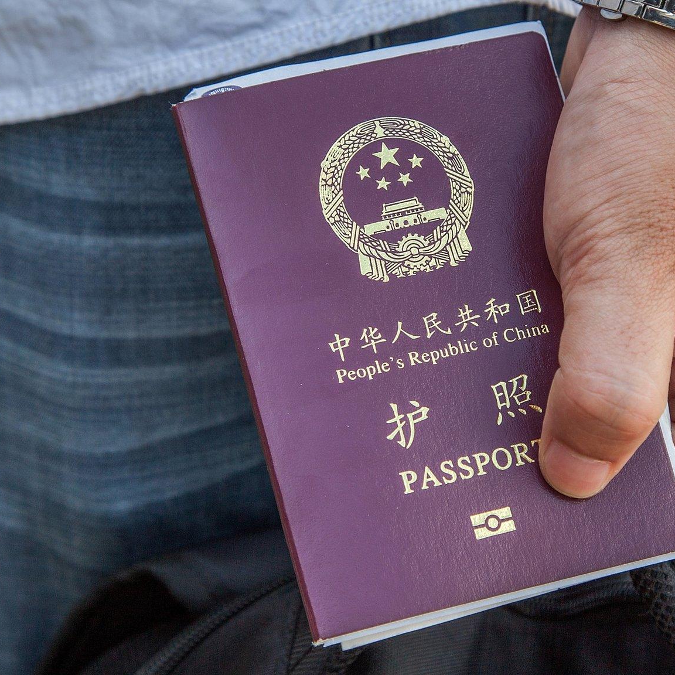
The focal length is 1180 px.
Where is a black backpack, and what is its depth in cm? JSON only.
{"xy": [535, 631], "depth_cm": 29.4}
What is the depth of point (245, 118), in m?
0.263
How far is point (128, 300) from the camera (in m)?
0.312
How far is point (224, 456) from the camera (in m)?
0.341
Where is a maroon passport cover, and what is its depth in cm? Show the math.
Location: (409, 331)
Opposite edges: (343, 67), (481, 606)
Size in pixels = √((481 − 343)² + (606 − 67)²) = 556 px
Physical size ≈ 12.3 cm
Distance from the camera = focal length × physical size / size in pixels = 1180 × 12.3 / 556 = 26.1 cm
